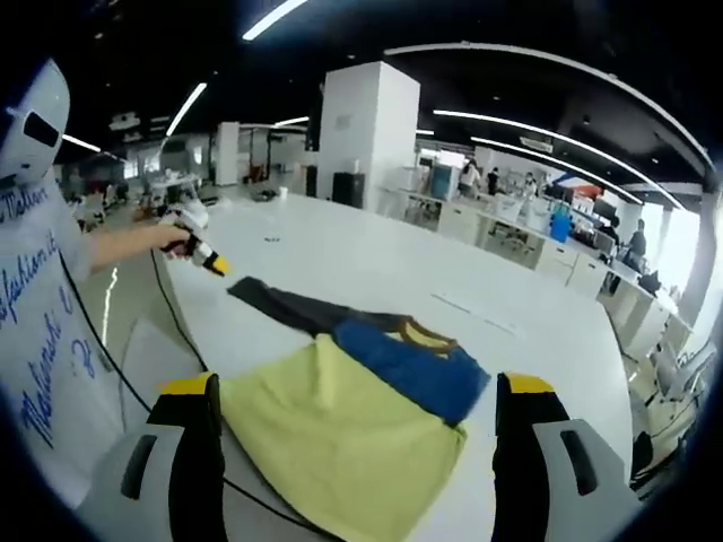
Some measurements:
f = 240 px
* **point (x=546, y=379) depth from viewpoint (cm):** 36.1
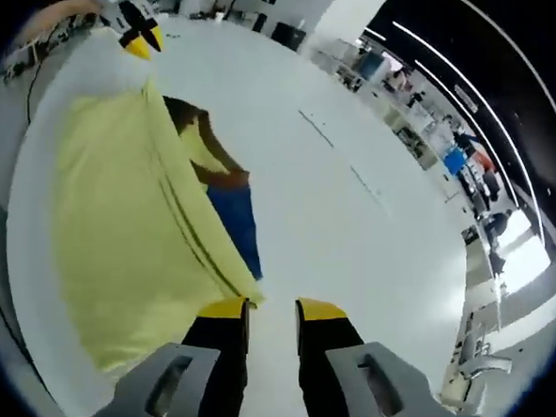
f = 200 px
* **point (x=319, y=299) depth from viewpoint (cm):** 19.4
